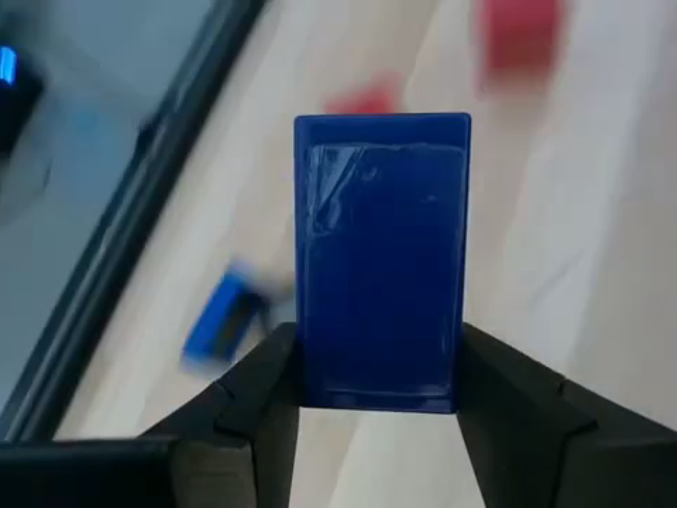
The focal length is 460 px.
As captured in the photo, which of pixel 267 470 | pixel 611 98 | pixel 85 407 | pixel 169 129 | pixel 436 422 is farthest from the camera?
pixel 169 129

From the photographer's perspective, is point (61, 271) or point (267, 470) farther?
point (61, 271)

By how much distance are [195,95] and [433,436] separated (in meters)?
0.316

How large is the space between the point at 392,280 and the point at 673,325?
0.199 metres

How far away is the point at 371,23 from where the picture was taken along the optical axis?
0.361 meters

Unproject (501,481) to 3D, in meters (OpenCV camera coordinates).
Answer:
(0.028, 0.039, 0.078)

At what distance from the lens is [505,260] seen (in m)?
0.259

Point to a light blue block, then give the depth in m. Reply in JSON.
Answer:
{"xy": [220, 313], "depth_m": 0.267}

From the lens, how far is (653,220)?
24.1 cm

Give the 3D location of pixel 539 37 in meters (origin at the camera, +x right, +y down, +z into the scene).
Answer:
(0.112, -0.121, 0.257)

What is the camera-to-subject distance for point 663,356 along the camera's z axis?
217 millimetres

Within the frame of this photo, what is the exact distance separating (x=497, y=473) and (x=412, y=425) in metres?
0.173

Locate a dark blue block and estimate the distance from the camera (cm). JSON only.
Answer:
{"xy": [384, 261], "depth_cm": 9.3}

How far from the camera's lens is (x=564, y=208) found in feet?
0.847

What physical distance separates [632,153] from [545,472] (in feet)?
0.820

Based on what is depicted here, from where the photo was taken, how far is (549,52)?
0.268 meters

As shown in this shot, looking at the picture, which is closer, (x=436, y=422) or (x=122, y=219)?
(x=436, y=422)

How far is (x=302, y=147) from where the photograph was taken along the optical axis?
0.301 feet

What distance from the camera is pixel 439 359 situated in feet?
0.312
